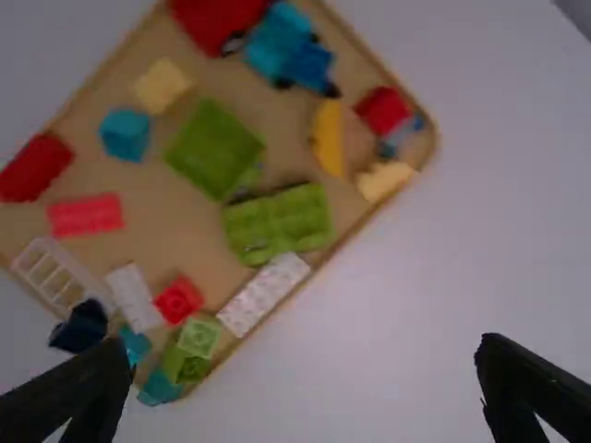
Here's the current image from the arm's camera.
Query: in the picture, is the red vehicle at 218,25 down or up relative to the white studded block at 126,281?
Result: up
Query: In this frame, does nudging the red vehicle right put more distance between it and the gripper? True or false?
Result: False.
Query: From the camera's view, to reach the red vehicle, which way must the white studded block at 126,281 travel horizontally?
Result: right
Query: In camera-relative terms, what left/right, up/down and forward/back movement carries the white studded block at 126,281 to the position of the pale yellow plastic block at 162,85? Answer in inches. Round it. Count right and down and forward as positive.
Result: (+2, -7, -1)
